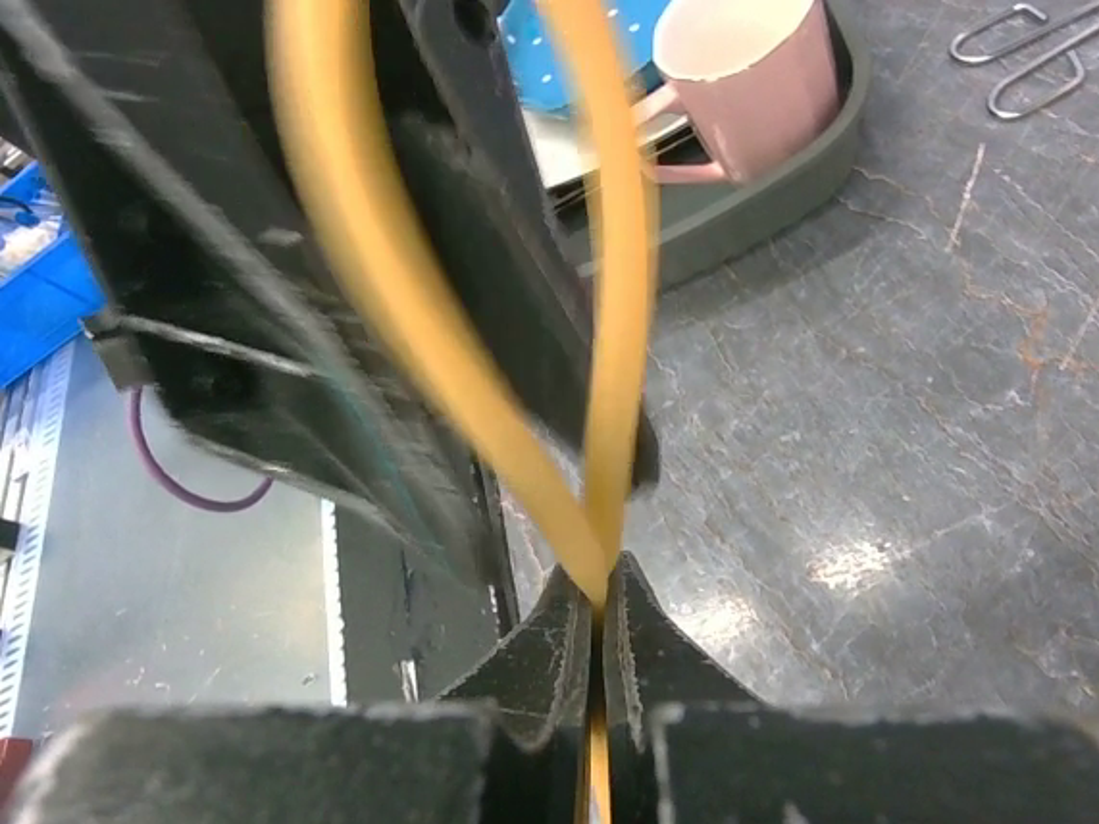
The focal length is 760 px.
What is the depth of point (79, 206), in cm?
11.6
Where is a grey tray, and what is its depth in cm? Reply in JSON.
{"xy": [713, 222], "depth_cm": 39.8}
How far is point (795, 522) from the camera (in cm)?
37.8
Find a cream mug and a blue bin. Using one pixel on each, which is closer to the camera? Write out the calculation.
Cream mug: pixel (745, 66), depth ~ 35.1 cm
Blue bin: pixel (49, 293), depth ~ 75.6 cm
Compare the depths: 35.1 < 75.6
Closer: cream mug
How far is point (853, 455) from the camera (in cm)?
37.7
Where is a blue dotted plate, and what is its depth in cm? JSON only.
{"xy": [545, 91], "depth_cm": 51.2}
